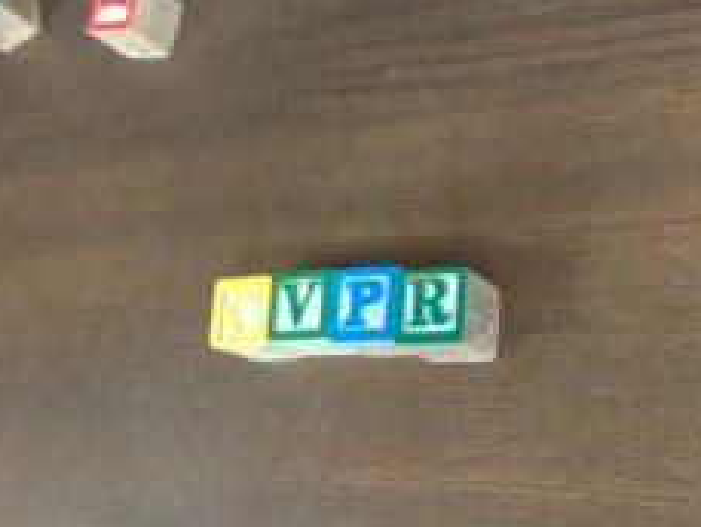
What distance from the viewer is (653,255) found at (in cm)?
36.8

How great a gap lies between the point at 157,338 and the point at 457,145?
0.572 feet

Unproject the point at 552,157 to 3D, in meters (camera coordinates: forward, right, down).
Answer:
(0.403, 0.083, -0.042)

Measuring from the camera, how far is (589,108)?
15.77 inches

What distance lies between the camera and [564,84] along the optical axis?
41.0 centimetres

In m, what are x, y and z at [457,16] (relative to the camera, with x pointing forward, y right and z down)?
(0.449, 0.049, -0.108)

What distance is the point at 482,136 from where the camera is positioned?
1.392ft

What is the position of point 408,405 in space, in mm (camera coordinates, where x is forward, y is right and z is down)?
(406, 25, 59)

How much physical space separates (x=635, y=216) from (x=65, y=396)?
0.982 feet

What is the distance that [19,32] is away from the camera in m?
0.60

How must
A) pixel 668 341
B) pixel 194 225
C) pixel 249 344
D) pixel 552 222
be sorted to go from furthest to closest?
pixel 194 225 > pixel 249 344 > pixel 552 222 > pixel 668 341

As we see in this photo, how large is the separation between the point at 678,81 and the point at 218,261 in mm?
225

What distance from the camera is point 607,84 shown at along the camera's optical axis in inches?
15.73

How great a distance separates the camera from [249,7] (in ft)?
1.71

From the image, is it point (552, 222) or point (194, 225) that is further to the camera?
point (194, 225)

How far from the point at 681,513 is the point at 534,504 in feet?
0.18

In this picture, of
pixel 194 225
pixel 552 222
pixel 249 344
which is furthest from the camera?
pixel 194 225

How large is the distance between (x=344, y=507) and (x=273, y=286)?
0.10m

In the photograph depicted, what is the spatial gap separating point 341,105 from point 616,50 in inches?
5.17

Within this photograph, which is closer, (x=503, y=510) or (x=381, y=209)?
(x=503, y=510)

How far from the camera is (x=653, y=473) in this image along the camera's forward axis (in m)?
0.34

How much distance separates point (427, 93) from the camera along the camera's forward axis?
0.45 meters
